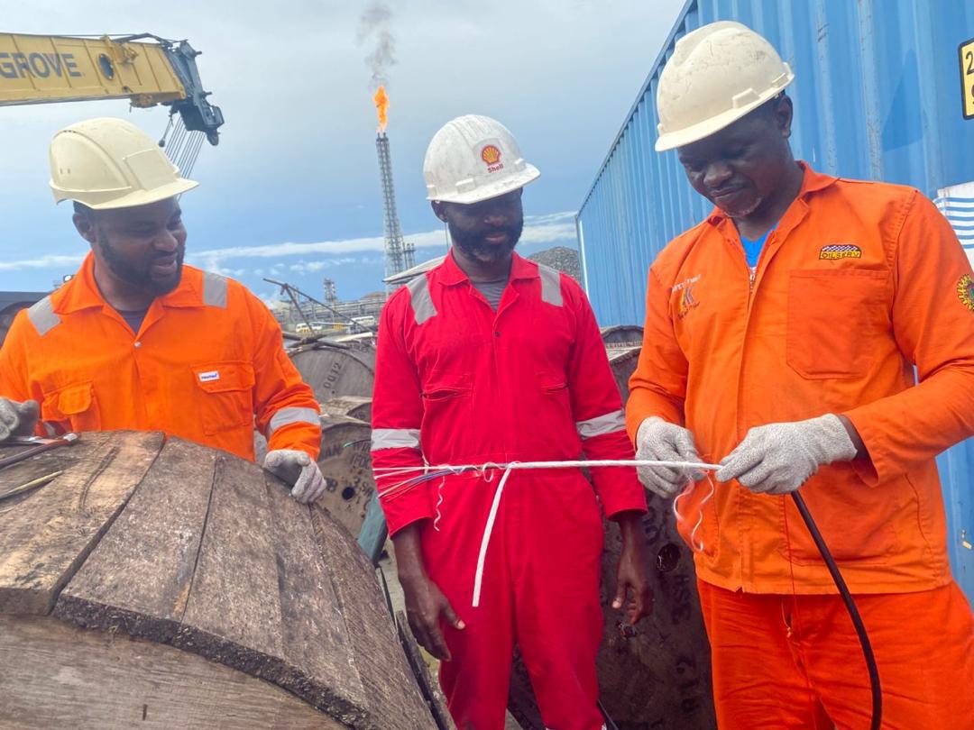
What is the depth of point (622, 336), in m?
4.785
